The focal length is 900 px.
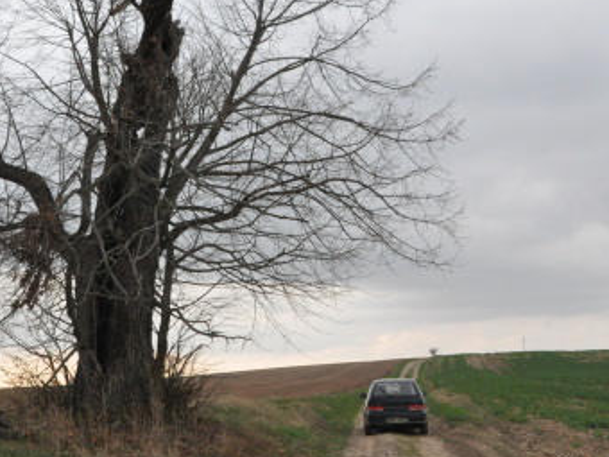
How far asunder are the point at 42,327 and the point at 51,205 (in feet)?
7.53

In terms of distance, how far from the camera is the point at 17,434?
1483 centimetres

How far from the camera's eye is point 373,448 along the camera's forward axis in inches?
865

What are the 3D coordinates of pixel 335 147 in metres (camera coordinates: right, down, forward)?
(0.56, -1.48, 16.55)

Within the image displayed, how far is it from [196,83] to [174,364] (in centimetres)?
534

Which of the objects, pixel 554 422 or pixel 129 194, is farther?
pixel 554 422

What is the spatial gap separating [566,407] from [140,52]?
2133 cm

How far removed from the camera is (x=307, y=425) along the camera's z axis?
85.5ft

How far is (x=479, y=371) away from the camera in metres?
71.4

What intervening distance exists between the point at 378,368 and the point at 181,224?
6461 centimetres

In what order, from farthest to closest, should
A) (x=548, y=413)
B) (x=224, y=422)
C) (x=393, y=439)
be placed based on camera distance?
(x=548, y=413), (x=393, y=439), (x=224, y=422)

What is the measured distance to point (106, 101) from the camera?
1618 cm

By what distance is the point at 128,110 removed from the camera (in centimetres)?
1574

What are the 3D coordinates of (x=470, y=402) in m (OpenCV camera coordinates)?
(6.55, 6.92, 37.13)

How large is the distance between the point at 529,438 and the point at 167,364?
33.5 ft

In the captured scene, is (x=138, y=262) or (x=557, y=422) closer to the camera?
(x=138, y=262)

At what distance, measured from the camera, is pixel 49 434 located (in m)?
14.1

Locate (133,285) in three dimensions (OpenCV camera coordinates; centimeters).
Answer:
(-314, 105, 1628)

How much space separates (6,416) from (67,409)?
1080 mm

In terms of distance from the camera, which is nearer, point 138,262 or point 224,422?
point 138,262

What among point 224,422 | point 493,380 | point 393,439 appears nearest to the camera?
point 224,422

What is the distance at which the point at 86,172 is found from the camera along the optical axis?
49.6ft

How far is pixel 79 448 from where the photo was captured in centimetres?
1299
